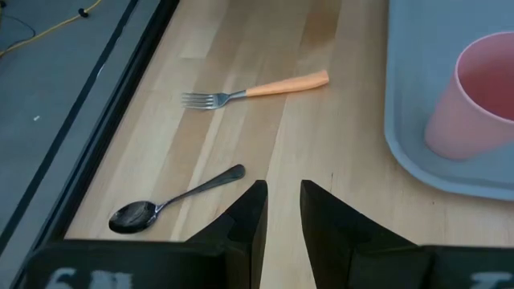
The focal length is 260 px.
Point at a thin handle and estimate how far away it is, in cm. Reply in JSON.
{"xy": [234, 173], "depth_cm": 32.3}
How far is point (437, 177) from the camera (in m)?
0.266
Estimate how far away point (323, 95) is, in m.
0.347
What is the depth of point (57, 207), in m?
0.345
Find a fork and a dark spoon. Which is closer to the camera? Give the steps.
Fork: at (195, 100), depth: about 38.5 cm
Dark spoon: at (134, 217), depth: about 30.9 cm
Comparison: 30.9 < 38.5
Closer to the camera: dark spoon
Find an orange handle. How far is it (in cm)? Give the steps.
Position in the image: (313, 80)
Edges: (247, 96), (328, 77)
Size in the image = sqrt((328 - 247)^2 + (96 - 77)^2) = 83 px
Actual size: about 11.1 cm
Depth = focal length * actual size / size in the image = 260 * 11.1 / 83 = 34.8 cm
